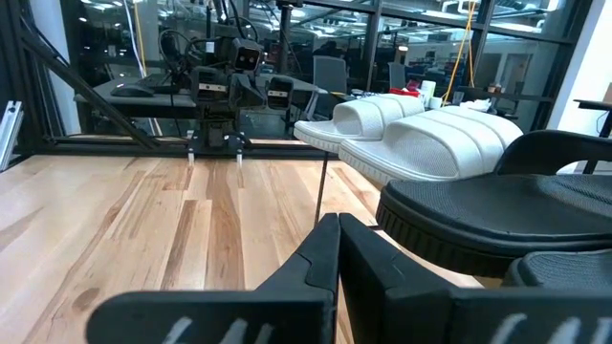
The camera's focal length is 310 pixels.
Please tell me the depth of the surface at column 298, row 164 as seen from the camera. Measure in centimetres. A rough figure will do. 74 cm.
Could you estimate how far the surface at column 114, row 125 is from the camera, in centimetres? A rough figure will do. 74 cm.
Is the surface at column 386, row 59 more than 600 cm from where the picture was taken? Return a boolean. False
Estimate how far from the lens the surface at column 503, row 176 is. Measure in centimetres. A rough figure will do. 23 cm.
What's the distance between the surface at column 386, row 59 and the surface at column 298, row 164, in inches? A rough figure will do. 153 in.
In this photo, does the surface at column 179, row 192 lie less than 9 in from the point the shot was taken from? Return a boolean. False
